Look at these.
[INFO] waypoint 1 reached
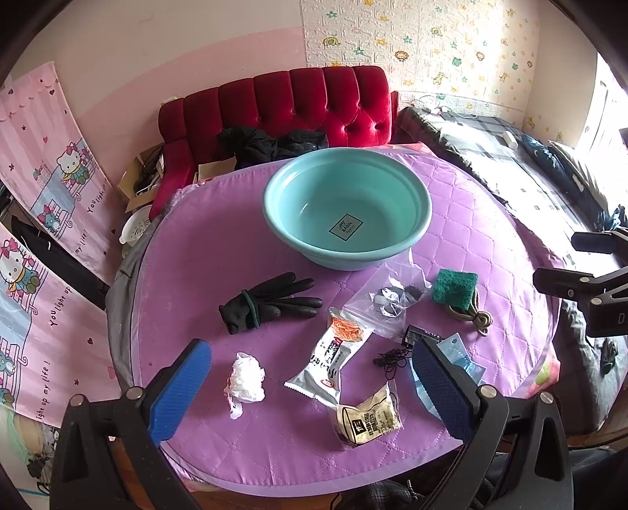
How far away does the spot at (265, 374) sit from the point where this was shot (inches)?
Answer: 12.5
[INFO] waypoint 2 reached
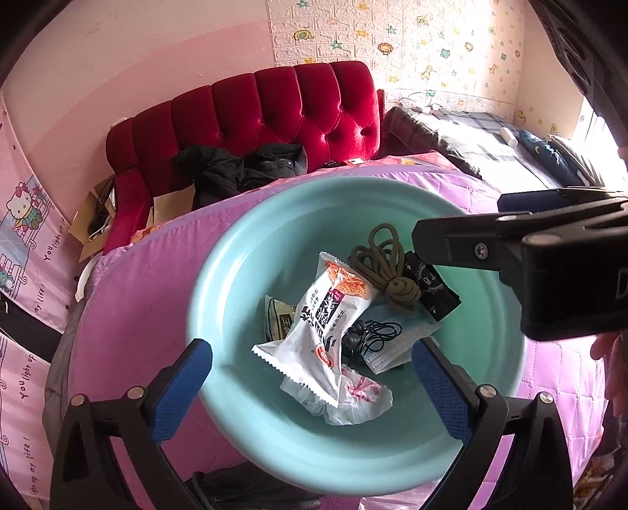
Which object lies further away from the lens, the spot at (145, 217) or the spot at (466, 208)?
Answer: spot at (145, 217)
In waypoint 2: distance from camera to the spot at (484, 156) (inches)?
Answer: 31.7
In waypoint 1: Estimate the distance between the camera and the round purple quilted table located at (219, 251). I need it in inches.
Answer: 17.1
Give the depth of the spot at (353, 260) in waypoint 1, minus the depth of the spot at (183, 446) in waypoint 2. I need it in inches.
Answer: 4.7
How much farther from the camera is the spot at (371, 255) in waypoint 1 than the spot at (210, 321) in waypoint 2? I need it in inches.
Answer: 4.8
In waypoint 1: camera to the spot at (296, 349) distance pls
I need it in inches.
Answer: 13.1
